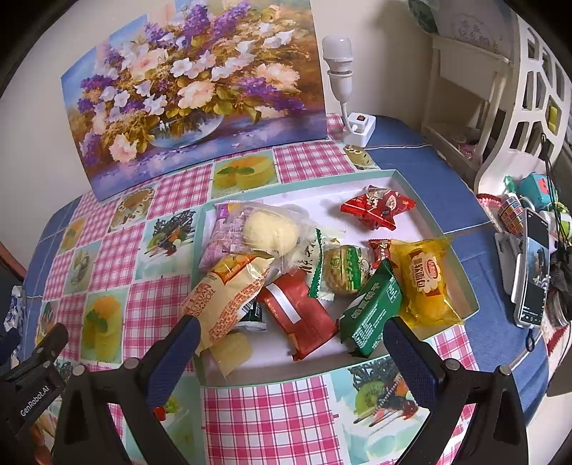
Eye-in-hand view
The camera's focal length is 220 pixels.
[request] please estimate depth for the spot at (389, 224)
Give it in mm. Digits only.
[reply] 228
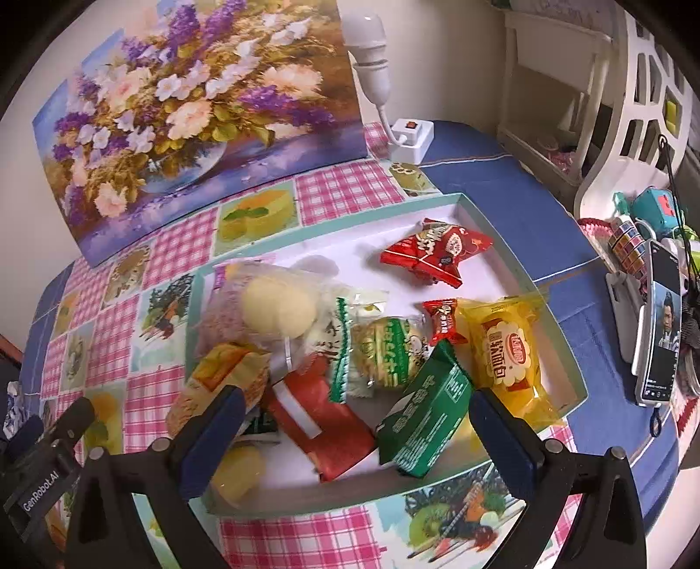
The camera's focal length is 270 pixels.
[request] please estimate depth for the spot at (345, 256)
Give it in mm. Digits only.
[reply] 261
